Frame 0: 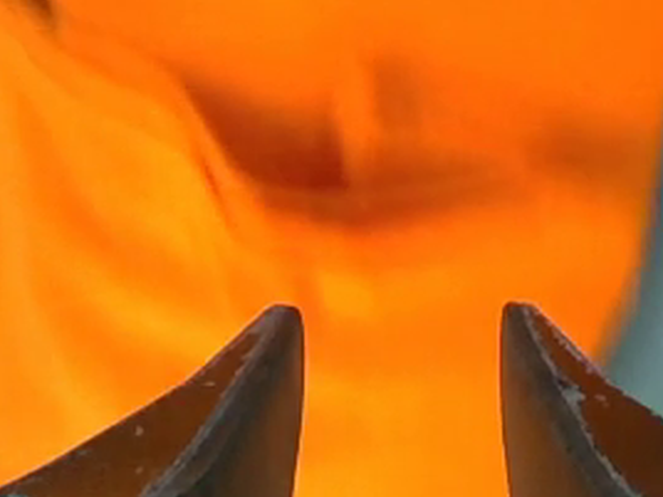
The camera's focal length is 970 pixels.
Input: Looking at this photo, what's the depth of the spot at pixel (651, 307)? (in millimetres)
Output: 239 mm, roughly.
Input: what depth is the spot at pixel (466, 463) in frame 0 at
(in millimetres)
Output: Looks like 271 mm.
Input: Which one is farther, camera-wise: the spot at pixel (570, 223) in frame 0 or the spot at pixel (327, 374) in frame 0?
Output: The spot at pixel (327, 374) in frame 0 sits farther back.
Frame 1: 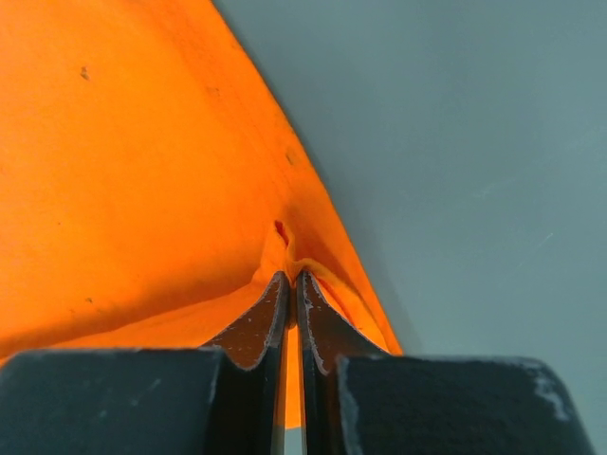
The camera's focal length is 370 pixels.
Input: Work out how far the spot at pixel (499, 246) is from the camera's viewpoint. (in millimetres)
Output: It's 165 mm away.
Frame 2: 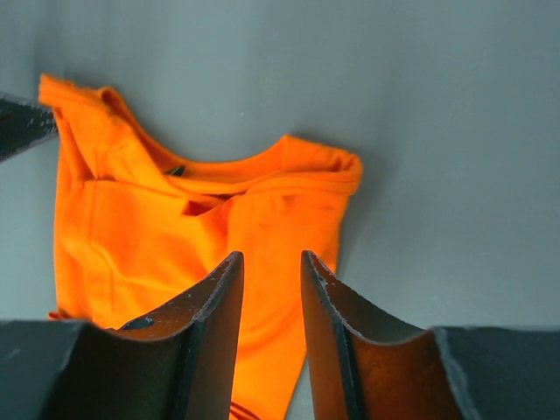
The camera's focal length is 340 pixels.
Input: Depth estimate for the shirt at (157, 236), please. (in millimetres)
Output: 233 mm from the camera.
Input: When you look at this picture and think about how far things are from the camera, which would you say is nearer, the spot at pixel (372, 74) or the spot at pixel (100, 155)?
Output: The spot at pixel (372, 74) is the nearer one.
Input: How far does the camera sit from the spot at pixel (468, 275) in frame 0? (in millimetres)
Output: I'd say 252 mm.
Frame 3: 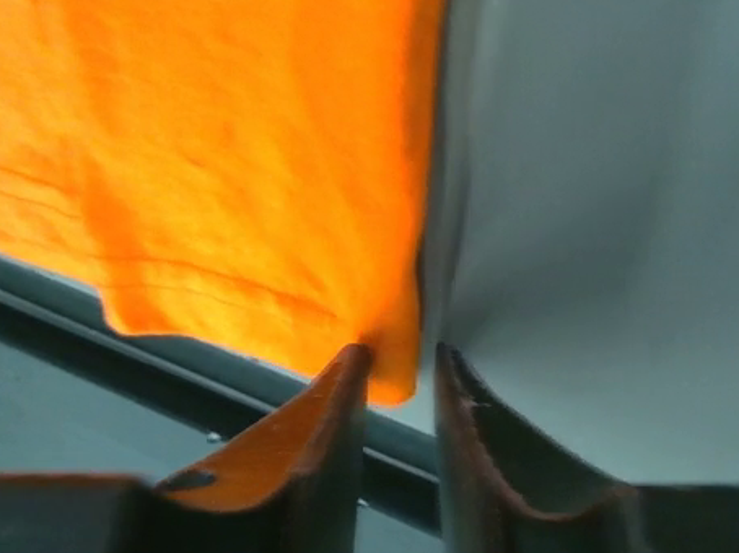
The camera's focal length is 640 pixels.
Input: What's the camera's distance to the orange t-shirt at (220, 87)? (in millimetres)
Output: I'd say 133 mm.
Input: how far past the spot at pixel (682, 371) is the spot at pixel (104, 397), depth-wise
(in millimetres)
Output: That's about 100 mm.
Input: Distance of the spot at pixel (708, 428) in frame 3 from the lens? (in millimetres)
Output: I'd say 133 mm.
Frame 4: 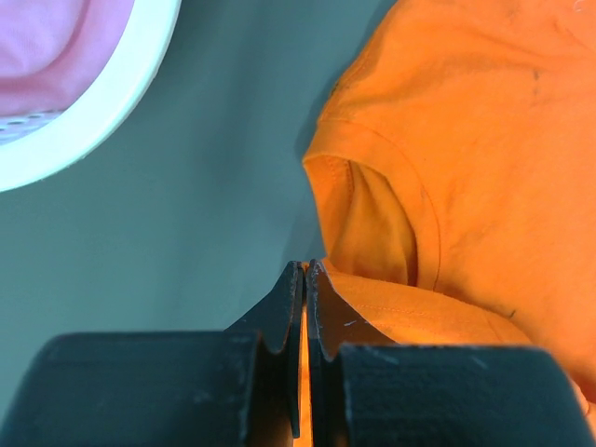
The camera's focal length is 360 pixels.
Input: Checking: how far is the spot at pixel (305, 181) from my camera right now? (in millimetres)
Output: Roughly 193 mm.
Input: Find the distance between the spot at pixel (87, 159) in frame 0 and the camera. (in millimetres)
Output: Somewhere near 288 mm.
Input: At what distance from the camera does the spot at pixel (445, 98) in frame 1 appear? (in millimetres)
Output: 150 mm.
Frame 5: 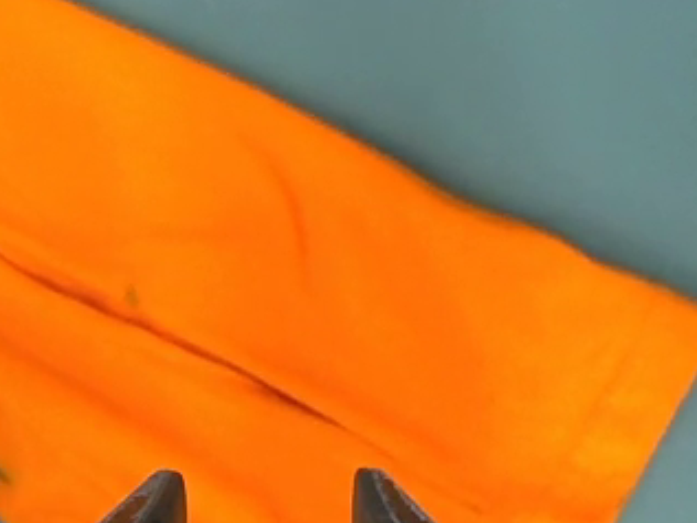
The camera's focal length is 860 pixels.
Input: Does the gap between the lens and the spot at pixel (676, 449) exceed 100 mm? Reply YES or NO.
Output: YES
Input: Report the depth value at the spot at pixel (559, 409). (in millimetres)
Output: 276 mm.
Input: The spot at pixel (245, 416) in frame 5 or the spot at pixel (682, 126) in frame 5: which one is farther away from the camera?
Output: Farther: the spot at pixel (245, 416) in frame 5
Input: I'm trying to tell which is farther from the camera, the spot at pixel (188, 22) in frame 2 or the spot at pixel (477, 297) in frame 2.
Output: I'd go with the spot at pixel (188, 22) in frame 2.
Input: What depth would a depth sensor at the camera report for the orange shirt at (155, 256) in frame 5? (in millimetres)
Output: The orange shirt at (155, 256) in frame 5 sits about 320 mm away.
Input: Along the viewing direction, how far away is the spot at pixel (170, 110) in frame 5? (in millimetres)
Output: Approximately 316 mm.
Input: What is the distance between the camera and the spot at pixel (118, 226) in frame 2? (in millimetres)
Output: About 234 mm.
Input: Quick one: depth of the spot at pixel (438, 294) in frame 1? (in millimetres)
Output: Estimated at 176 mm.
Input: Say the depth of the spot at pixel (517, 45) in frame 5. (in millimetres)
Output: It's about 281 mm away.
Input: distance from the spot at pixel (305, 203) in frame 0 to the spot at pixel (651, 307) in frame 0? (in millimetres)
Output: approx 94 mm
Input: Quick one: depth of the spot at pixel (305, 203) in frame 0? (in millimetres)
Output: Its depth is about 259 mm.
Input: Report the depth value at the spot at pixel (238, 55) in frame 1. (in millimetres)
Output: About 157 mm from the camera.
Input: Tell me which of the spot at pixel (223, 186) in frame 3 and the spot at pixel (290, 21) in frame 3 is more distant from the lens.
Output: Looks like the spot at pixel (223, 186) in frame 3.
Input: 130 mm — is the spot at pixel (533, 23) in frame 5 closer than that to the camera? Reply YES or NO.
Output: NO
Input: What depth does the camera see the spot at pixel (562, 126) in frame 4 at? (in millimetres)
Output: Roughly 192 mm from the viewpoint.
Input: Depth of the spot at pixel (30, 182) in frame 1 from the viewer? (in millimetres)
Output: The camera is 193 mm from the spot at pixel (30, 182) in frame 1.
